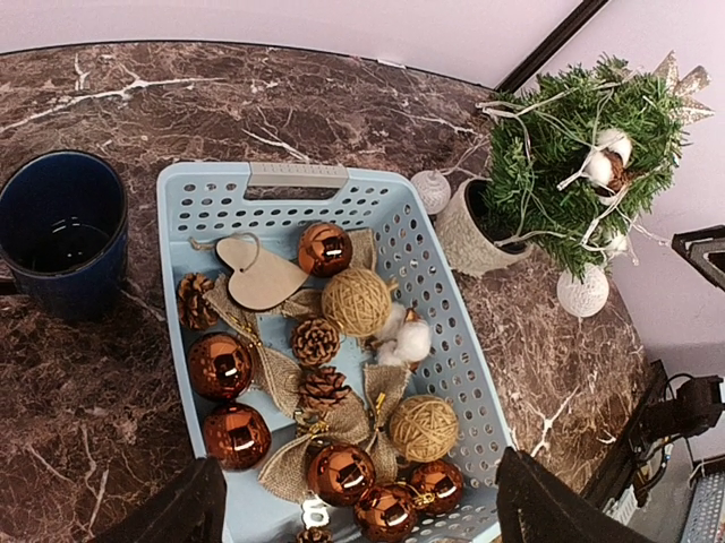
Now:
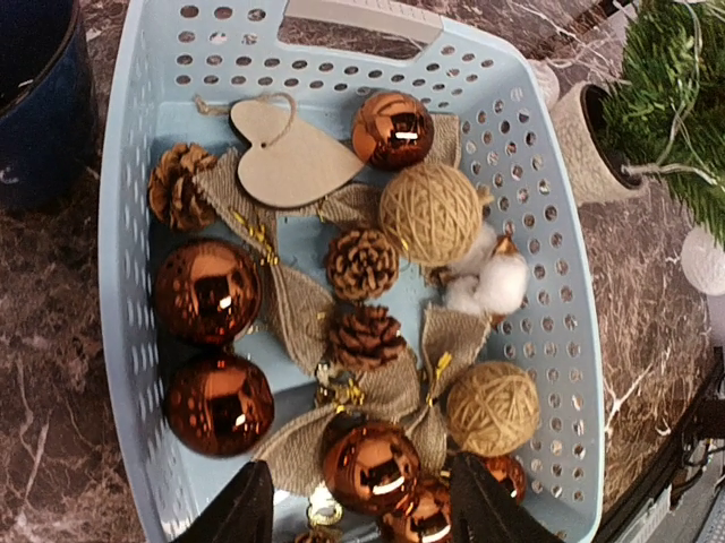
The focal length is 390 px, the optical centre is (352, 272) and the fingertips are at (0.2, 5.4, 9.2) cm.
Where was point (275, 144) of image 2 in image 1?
[249, 269]
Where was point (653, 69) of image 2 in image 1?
[499, 171]
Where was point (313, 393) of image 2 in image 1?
[294, 430]
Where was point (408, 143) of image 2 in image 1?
[335, 257]
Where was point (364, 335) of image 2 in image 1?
[322, 384]
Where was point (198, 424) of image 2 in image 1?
[225, 446]
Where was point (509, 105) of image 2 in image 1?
[403, 217]
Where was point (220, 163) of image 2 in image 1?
[216, 284]
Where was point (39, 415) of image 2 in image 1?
[100, 464]
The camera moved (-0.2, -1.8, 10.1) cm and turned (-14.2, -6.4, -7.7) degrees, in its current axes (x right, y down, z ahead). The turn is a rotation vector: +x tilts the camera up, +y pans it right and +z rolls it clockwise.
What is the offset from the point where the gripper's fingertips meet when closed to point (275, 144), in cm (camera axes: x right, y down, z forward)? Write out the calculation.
In image 1: (249, 269)
Lens distortion: small
Without the rotation = (249, 269) rotated by (14.2, 6.4, 7.7) degrees = (300, 160)
Parallax in x = 300 - 275 = 25 px
Pixels from centre = 300 - 352 = -52 px
Depth = (focal length * move right - pixels from centre * move ahead) / parallax = (390 * (-0.2) - (-52) * 10.1) / 25 = (-78 - (-525.2)) / 25 = 447.2 / 25 = 17.9 cm
Right of the camera: about -3.7 cm
Down from the camera: about -6.2 cm
From the fingertips = (right, down, depth) - fingertips = (-3.7, -6.2, 17.9) - (0.2, 5.4, 9.2) = (-3.9, -11.6, 8.7) cm
If I closed now, would that point be between the fingertips? no
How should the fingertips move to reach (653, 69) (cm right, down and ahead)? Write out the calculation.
In image 1: (499, 171)
Lens distortion: too large to triangulate
Estimated depth: about 16.5 cm
Right of the camera: about 18.4 cm
Down from the camera: about -12.4 cm
From the fingertips = (right, down, depth) - fingertips = (18.4, -12.4, 16.5) - (0.2, 5.4, 9.2) = (18.2, -17.8, 7.3) cm
If I closed now, would that point be between the fingertips? no
